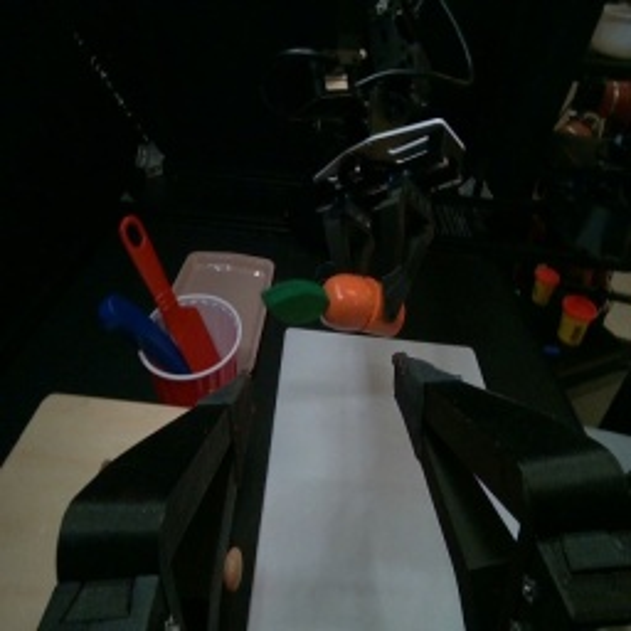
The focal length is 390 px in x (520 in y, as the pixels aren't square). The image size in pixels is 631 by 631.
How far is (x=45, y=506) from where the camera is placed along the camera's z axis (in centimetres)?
25.1

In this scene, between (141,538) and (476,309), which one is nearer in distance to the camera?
(141,538)

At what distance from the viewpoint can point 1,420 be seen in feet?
1.38

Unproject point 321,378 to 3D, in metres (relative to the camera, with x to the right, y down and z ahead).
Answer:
(0.006, 0.055, 0.476)

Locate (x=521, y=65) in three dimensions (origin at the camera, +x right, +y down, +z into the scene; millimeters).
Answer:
(372, -346, 695)

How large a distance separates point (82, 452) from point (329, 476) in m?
0.22

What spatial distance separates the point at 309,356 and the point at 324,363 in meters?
0.02

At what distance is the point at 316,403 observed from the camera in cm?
45.1

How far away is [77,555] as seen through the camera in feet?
0.22

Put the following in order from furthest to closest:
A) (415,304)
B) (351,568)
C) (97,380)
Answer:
(415,304) → (97,380) → (351,568)

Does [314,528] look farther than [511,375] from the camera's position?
No

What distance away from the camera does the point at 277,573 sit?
330 mm

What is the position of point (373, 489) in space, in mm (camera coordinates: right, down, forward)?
(57, 128, 386)

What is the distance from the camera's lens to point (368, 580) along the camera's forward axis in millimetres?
330

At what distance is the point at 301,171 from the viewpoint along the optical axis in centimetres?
83.8

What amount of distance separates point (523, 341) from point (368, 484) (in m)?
0.31

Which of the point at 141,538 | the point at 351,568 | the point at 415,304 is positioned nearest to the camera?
the point at 141,538

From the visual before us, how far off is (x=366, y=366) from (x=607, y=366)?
0.51 m

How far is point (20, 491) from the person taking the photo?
0.26m

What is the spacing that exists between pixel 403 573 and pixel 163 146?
791mm

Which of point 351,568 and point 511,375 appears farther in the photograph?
point 511,375

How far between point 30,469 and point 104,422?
0.163ft

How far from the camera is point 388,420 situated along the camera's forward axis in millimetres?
440
